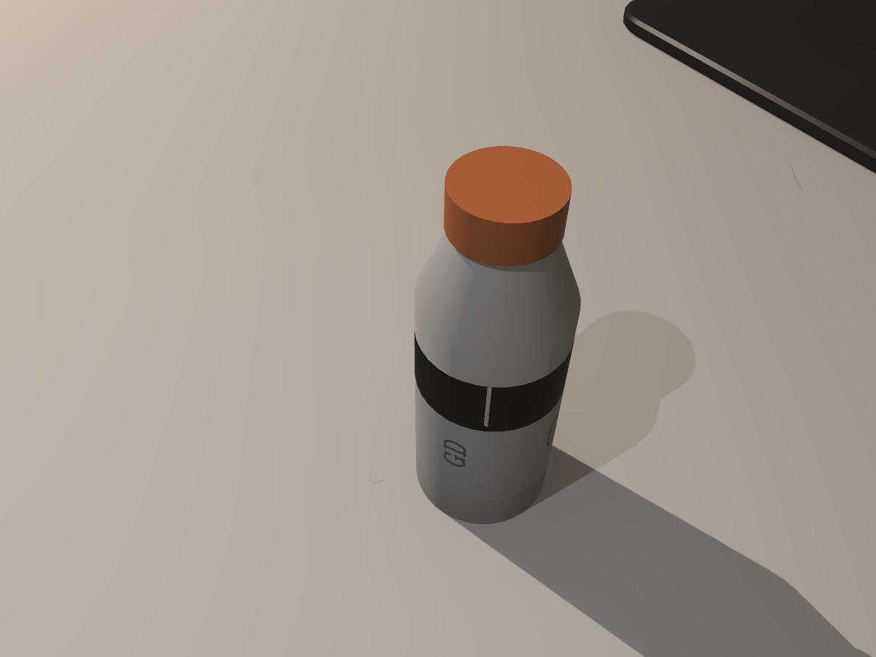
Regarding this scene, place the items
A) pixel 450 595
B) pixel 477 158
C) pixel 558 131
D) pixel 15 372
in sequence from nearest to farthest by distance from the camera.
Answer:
pixel 477 158, pixel 450 595, pixel 15 372, pixel 558 131

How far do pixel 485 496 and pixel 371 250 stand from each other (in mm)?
144

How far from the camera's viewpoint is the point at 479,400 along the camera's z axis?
0.211 m

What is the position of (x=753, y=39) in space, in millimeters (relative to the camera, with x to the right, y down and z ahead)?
(188, -172, 468)

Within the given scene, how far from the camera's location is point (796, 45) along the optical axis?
464mm

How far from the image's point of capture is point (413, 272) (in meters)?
0.341

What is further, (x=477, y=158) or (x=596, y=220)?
(x=596, y=220)

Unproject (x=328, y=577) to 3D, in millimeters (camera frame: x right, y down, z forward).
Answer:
(-34, 78, 245)

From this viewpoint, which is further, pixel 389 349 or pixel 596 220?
pixel 596 220

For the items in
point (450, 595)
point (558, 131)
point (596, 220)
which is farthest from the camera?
point (558, 131)

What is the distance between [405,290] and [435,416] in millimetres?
115

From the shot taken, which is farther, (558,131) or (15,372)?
(558,131)

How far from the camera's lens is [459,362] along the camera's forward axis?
202 millimetres

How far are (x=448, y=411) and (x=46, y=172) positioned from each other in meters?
0.275

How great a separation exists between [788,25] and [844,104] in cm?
8.9

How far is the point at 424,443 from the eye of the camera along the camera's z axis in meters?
0.244

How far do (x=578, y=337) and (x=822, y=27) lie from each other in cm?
30.6

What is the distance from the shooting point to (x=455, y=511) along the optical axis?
25.7cm

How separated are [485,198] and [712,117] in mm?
296

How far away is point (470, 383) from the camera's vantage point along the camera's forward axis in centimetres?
20.7

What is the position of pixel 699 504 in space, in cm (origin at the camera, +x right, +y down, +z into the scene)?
(8.8, 5.9, 26.5)

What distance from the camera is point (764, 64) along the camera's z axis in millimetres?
448

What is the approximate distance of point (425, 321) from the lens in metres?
0.204
